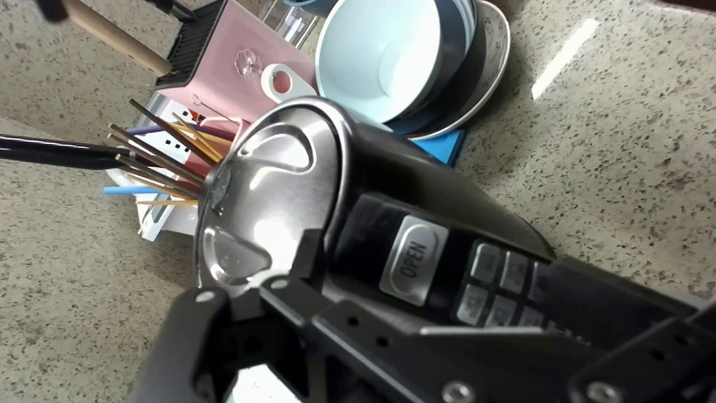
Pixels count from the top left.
[request] Distance of the spot at (144,273) relative to the keypad near (485,261), in centimetres? Answer in a sentence.
[reply] The spot at (144,273) lies at a distance from the keypad near (485,261) of about 56.4 centimetres.
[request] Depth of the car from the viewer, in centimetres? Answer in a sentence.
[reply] I don't see the car anywhere in the frame.
[request] Find an OPEN button. Give the pixel, then the depth in centimetres.
[reply] (415,261), 14.9 centimetres
